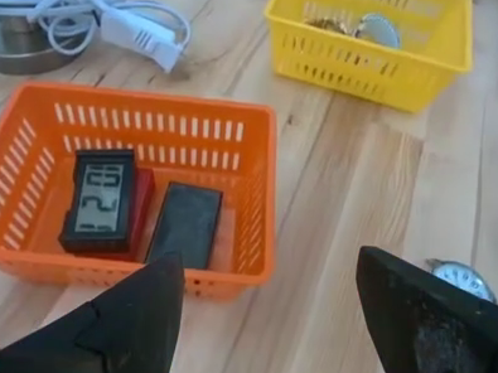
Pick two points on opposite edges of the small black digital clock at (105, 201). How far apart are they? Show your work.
Actual size ≈ 3.3 cm
Opposite edges: (74, 198), (131, 204)
Size in pixels = √((131 − 74)² + (204 − 198)²) = 57 px
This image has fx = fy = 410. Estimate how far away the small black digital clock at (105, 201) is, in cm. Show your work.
Distance = focal length × actual size / size in pixels = 410 × 3.3 / 57 = 23.7 cm
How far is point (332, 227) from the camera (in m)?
0.269
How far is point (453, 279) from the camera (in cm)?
24.7
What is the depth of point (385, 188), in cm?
29.1
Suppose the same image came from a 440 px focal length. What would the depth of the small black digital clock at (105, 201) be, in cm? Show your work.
Distance = focal length × actual size / size in pixels = 440 × 3.3 / 57 = 25.5 cm
